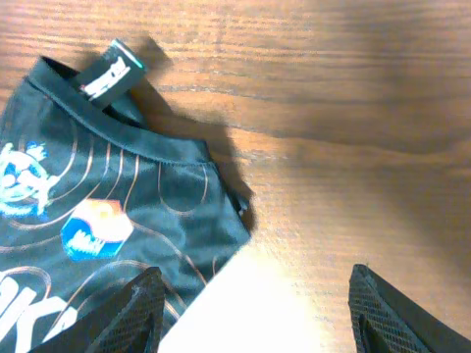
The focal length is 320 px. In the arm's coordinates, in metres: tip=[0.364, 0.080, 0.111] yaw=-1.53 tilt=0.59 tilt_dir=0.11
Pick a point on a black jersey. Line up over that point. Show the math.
Black jersey: pixel (90, 199)
Going straight down, the gripper lands at: (263, 254)
Offset right in the picture ≈ -0.103 m
Offset up in the picture ≈ 0.034 m
Picture right, in the arm's axes = (cos(yaw), sin(yaw)) = (cos(-1.53), sin(-1.53)) = (0.041, -0.999)
Picture up, in the arm's axes = (-sin(yaw), cos(yaw)) = (0.999, 0.041)
Move = offset right × picture right + offset up × picture up = -0.103 × (0.041, -0.999) + 0.034 × (0.999, 0.041) = (0.030, 0.104) m
New position = tip + move = (0.364, 0.080) + (0.030, 0.104) = (0.394, 0.184) m
Distance to move = √(0.030² + 0.104²) = 0.108 m
Lined up already (within 0.02 m)? 0.108 ≥ 0.02, so no
